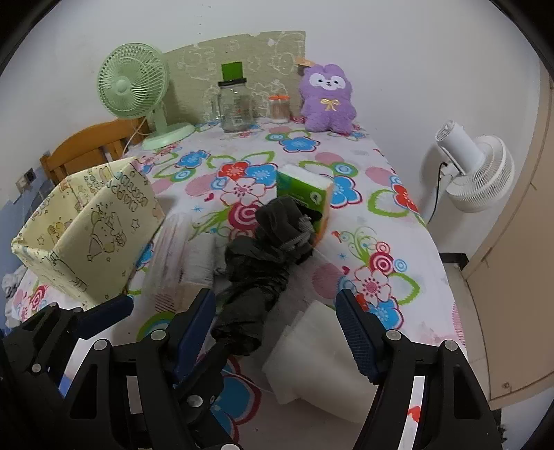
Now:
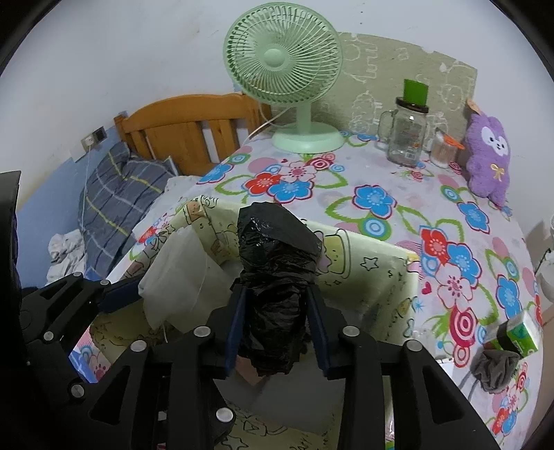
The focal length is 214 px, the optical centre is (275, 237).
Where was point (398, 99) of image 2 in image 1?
[219, 82]
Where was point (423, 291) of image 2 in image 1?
[205, 200]
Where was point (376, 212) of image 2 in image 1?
[189, 166]
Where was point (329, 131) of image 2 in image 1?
[181, 126]
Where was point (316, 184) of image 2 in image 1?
[156, 163]
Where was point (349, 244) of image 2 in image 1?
[110, 168]
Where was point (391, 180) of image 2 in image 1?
[215, 144]
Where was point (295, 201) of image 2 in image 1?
hidden
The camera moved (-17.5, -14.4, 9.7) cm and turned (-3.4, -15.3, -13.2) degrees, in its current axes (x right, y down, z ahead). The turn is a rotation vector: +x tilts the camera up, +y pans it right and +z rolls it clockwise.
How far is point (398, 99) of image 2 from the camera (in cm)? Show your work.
In image 1: (219, 82)
Lens distortion: too large to triangulate
Estimated depth ≈ 29.5 cm
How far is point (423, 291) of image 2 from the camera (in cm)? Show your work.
In image 1: (205, 200)
Lens distortion: too large to triangulate
Estimated depth ≈ 19.7 cm
